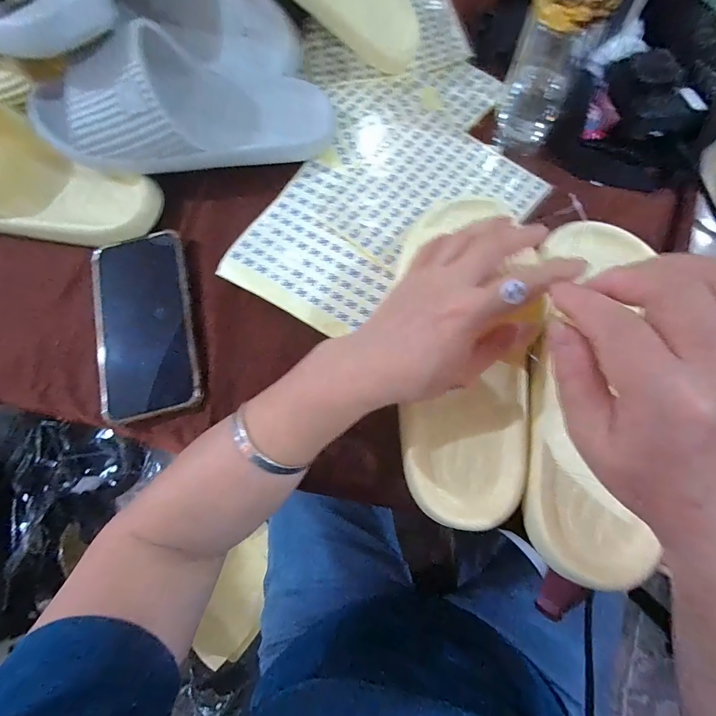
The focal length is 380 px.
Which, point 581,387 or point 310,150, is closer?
point 581,387

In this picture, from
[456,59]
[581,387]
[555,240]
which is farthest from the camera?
[456,59]

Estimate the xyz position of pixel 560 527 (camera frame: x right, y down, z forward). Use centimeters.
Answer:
(13.2, 11.0, 24.8)

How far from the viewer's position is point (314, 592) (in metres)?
0.45

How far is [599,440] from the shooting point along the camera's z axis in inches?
6.75

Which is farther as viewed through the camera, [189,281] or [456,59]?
[456,59]

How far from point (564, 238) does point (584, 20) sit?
153 millimetres

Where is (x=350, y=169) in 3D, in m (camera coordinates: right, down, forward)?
(-0.007, -0.188, 0.368)

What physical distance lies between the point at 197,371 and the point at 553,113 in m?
0.40

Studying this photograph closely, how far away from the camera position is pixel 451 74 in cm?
40.5

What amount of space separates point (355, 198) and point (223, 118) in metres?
0.14

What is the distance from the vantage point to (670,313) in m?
0.15

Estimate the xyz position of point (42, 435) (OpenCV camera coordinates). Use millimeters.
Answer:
(-465, 113, 563)

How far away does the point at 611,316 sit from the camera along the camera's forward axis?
0.520ft

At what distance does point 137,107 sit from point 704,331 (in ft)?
1.33

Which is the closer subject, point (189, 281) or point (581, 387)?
point (581, 387)

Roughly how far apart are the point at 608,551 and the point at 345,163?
384 millimetres

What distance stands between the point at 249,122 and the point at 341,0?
5.90 inches

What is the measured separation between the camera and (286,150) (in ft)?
1.22

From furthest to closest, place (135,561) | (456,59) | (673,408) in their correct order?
1. (456,59)
2. (135,561)
3. (673,408)

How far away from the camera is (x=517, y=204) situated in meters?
0.35

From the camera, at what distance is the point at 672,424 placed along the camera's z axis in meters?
0.14

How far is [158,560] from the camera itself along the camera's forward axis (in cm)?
24.3
